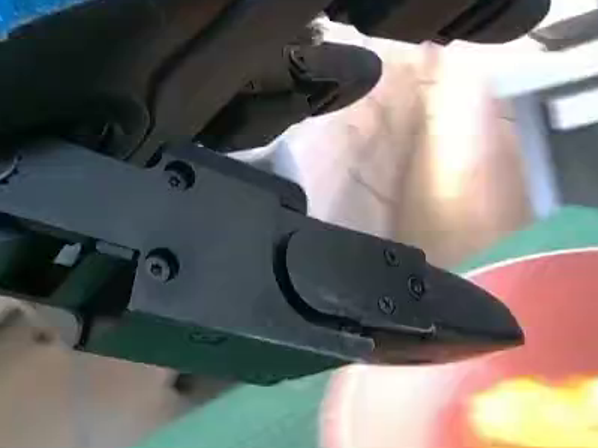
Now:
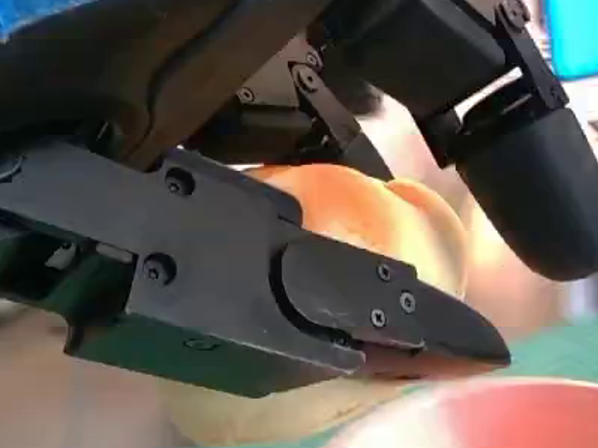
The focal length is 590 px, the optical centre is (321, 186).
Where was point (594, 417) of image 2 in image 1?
[590, 272]
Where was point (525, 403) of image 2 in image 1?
[527, 274]
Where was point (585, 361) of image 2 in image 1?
[567, 245]
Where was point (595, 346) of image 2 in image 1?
[573, 231]
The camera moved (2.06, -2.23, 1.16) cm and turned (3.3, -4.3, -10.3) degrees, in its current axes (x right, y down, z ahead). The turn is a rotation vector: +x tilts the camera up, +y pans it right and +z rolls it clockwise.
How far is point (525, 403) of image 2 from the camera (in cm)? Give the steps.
Same point in image 1: (527, 274)
Lens distortion: small
Corrected for the turn = (527, 274) rotated by (-3.3, 4.3, 10.3) degrees = (558, 353)
Parallax in y = 353 - 403 = -50 px
Pixels from centre = 353 - 186 = 167 px
Depth = (focal length * move down - pixels from centre * move ahead) / parallax = (590 * (-2.23) - 167 * 1.16) / (-50) = (-1315.7 - 193.72) / (-50) = -1509.42 / (-50) = 30.2 cm
